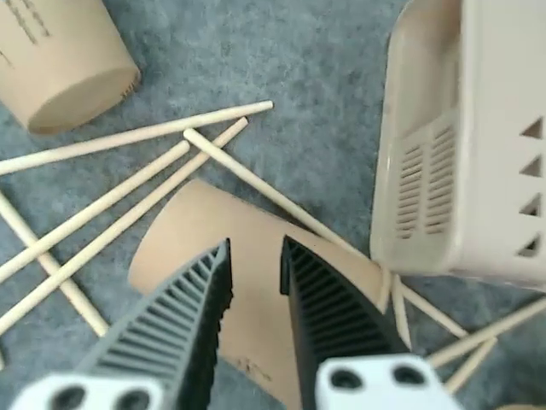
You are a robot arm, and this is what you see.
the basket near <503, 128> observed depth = 5.6 inches
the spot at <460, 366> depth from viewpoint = 7.7 inches
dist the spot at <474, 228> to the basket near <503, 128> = 1.5 inches
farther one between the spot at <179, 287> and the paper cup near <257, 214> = the paper cup near <257, 214>
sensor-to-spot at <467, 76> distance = 5.7 inches
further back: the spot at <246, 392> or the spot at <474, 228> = the spot at <246, 392>
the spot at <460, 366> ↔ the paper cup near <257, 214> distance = 5.1 inches
